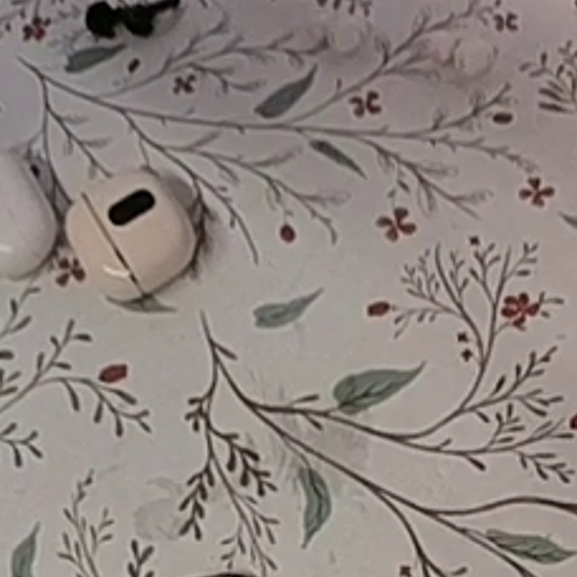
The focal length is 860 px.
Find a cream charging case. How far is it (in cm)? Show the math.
Pixel: (130, 234)
Edge pixels: (81, 261), (181, 207)
Apparent size = sqrt((181 - 81)^2 + (261 - 207)^2) = 114 px
Physical size: about 4.4 cm
Distance from the camera = focal length * physical size / apparent size = 860 * 4.4 / 114 = 33.2 cm
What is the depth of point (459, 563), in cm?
24.7
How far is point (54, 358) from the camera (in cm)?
33.1
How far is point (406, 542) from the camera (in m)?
0.255
